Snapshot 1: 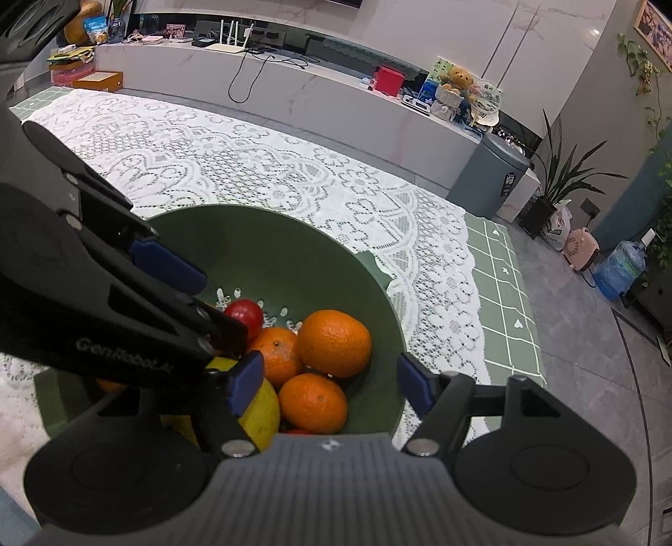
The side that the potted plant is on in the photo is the right.
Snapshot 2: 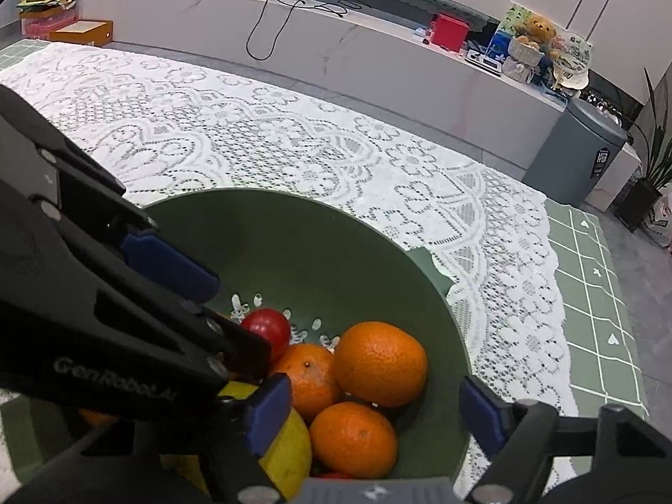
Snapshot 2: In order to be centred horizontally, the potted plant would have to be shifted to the left.
